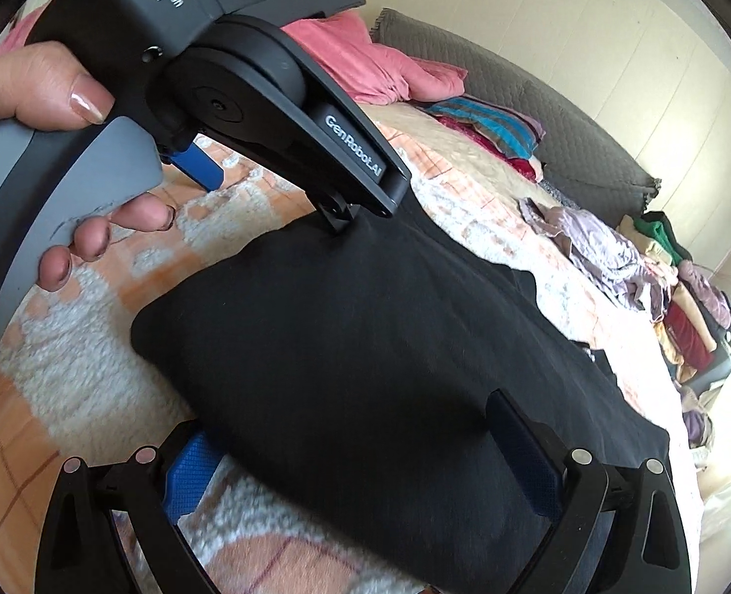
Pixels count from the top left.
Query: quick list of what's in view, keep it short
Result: gripper, hand, dark cloth, blanket, headboard, pillows, piled clothes
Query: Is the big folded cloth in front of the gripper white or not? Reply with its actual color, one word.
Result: Black
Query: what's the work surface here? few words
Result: a bed with a patterned fleecy blanket
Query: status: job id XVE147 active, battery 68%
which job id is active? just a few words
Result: job id XVE147
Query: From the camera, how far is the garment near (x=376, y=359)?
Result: 0.114 m
